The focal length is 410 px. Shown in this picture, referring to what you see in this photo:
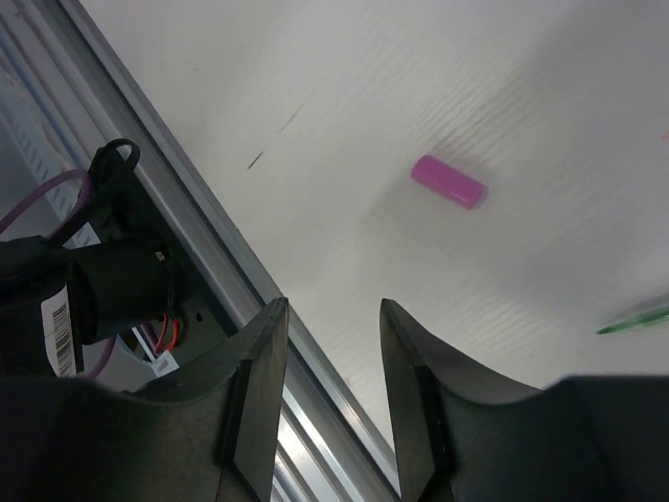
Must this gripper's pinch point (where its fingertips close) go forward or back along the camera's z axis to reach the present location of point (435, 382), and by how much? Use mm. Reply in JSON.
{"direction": "back", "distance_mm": 73}

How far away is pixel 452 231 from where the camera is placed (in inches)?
7.48

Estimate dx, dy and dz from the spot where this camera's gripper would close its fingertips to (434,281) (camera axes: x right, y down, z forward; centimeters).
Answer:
(4.8, -0.7, 5.1)

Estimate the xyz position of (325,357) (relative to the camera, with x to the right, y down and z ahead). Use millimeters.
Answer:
(-8, 62, 248)

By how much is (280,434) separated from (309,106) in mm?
214

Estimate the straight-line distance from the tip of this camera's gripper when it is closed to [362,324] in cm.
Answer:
8.3

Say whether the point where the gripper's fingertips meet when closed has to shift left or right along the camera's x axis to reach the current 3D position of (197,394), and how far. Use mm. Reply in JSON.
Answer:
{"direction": "left", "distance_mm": 21}

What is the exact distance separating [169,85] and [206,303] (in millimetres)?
145

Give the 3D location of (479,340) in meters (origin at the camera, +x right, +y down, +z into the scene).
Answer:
(0.067, 0.041, 0.195)

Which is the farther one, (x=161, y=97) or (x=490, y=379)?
(x=161, y=97)

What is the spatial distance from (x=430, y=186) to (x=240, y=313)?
149mm

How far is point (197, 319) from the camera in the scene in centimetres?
28.9

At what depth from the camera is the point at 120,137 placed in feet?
0.953

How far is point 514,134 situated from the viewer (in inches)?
6.57

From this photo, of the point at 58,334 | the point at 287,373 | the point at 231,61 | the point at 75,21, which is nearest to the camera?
the point at 58,334

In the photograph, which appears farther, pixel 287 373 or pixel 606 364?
pixel 287 373

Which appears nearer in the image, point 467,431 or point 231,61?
point 467,431

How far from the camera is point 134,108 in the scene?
0.288 metres

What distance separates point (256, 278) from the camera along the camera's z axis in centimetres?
26.4

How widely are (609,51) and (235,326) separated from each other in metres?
0.244

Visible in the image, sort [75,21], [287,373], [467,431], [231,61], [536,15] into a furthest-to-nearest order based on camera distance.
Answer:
[75,21] → [287,373] → [231,61] → [536,15] → [467,431]

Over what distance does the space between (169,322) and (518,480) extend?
0.292m

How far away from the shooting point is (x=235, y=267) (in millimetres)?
275

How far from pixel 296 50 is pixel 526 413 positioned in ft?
0.693

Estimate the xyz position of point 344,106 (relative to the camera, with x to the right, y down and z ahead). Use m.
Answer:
(0.003, -0.074, 0.203)

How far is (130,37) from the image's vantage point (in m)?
0.272

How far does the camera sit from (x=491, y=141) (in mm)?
172
